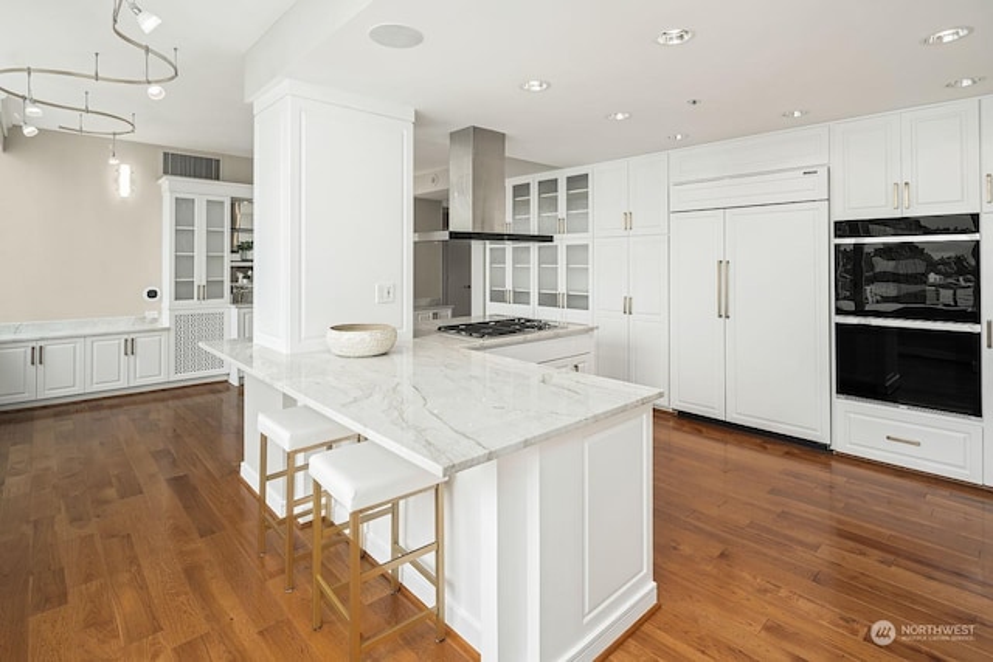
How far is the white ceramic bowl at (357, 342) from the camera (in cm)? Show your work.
Edge pixels: (325, 340), (397, 340)
Real span ~ 36.8 cm
Span in pixels = 397 - 325 = 72 px
Focal length ~ 540 px
Distance from the camera = focal length * real span / span in pixels = 540 * 36.8 / 72 = 276.0 cm
